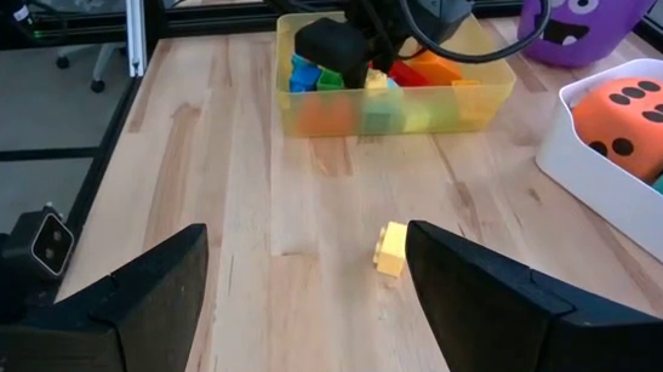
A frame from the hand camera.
Query: Which is horizontally closer to the image's left edge, the orange block at (x=441, y=72) or the green block at (x=333, y=84)?
Result: the green block
Query: Suppose the frame gets spun around a half turn. Would the green block at (x=333, y=84) then be to the left or right of the orange block at (x=441, y=72)?
Result: right
